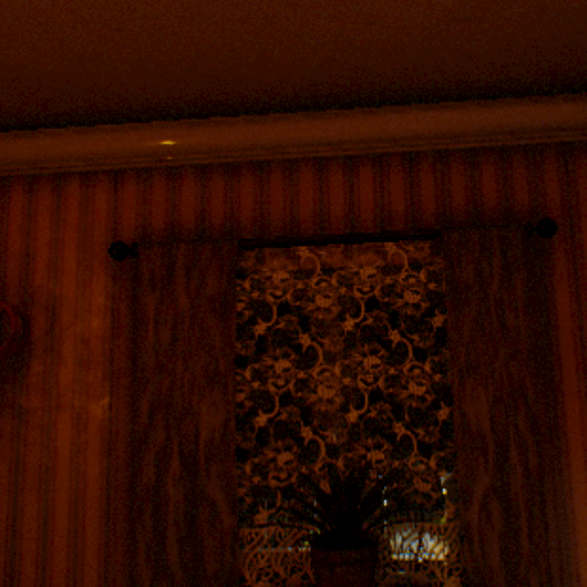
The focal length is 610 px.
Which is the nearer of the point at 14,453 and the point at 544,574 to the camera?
the point at 544,574

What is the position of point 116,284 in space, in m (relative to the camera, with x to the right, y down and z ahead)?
(-0.91, -0.06, 3.38)

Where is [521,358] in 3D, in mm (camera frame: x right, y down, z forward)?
(1104, 310, 2818)

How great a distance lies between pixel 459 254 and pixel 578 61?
1.05 metres

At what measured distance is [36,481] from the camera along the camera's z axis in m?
3.38

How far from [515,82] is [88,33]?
1.90 metres

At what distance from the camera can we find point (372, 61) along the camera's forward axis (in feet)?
8.44

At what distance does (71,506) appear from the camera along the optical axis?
3333 millimetres

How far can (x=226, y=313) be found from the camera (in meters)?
3.12

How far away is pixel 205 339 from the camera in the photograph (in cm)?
312

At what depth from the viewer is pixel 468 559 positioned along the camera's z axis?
2799 mm

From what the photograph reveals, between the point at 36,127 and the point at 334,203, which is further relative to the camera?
the point at 36,127

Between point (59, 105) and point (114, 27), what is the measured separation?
90 centimetres

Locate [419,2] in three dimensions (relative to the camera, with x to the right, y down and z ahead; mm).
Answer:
(466, -1069, 2103)

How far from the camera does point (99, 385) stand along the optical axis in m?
3.36

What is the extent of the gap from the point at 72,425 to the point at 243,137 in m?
1.73

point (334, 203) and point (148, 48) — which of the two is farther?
point (334, 203)

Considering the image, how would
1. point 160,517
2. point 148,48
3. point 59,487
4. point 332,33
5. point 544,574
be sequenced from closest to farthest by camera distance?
point 332,33
point 148,48
point 544,574
point 160,517
point 59,487

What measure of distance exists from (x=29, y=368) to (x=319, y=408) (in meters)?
1.54

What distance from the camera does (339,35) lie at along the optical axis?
2.35 m

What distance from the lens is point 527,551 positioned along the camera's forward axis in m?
2.74

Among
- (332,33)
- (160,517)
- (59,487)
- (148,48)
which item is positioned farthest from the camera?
(59,487)

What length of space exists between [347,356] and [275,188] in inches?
38.3
